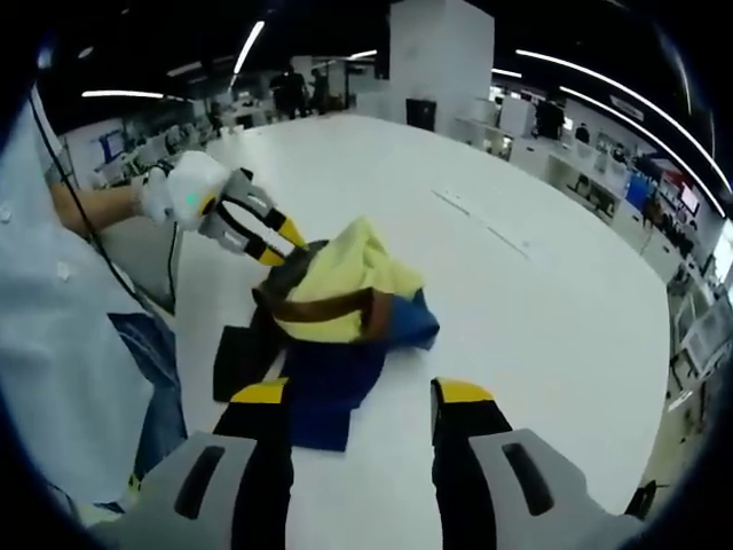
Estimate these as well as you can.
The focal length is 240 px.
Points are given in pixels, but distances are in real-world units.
The distance from the spot at pixel (460, 95) to the spot at pixel (489, 358) is 120.0 in.
In this image, the depth of the spot at pixel (460, 95) is roughly 82.0 in.
The spot at pixel (290, 225) lies at a distance from the spot at pixel (548, 317) of about 14.7 in.
